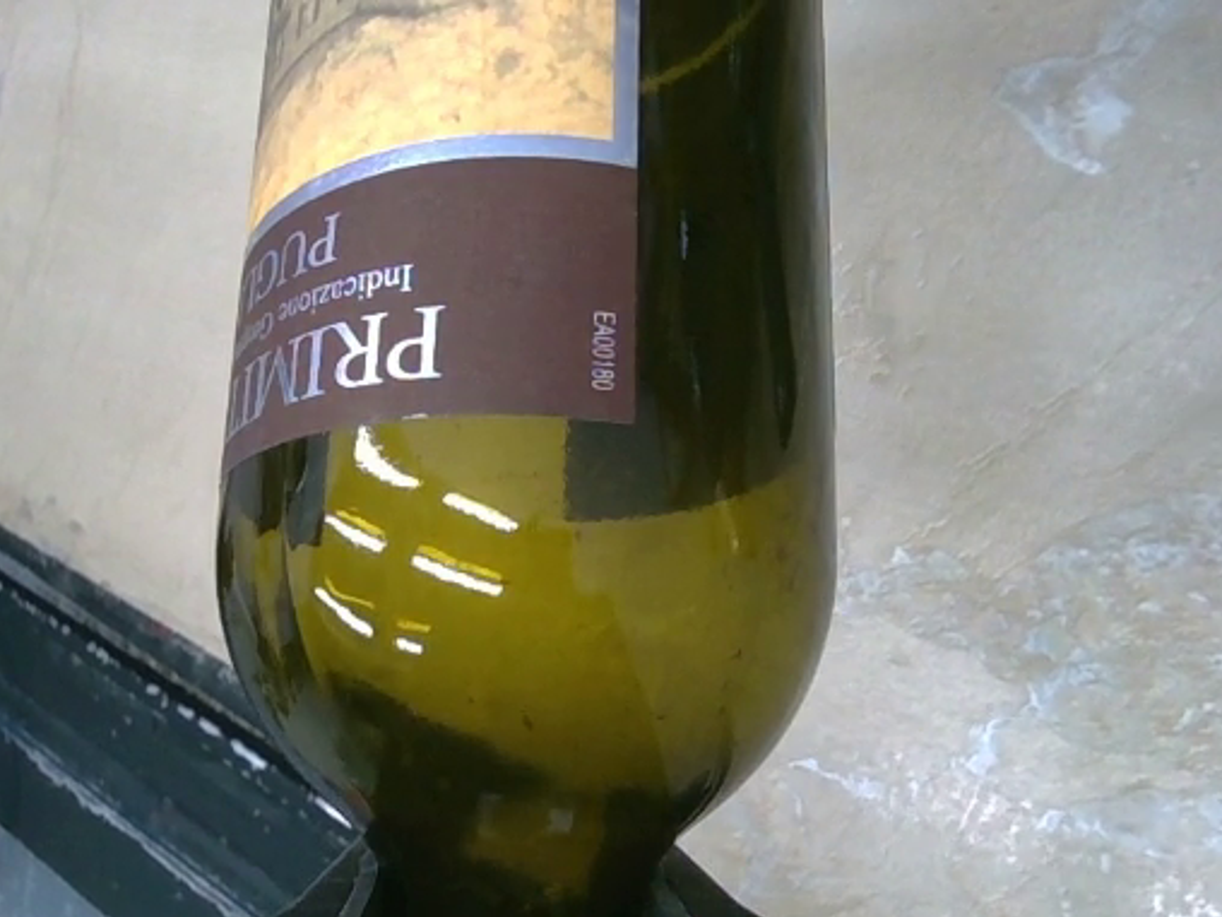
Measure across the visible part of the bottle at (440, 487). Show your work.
Actual span ≈ 6.5 cm
Endpoints: (222, 487), (831, 487)
Span in pixels = 831 − 222 = 609 px
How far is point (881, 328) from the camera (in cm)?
26.8
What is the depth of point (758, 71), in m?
0.109
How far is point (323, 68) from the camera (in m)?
0.110
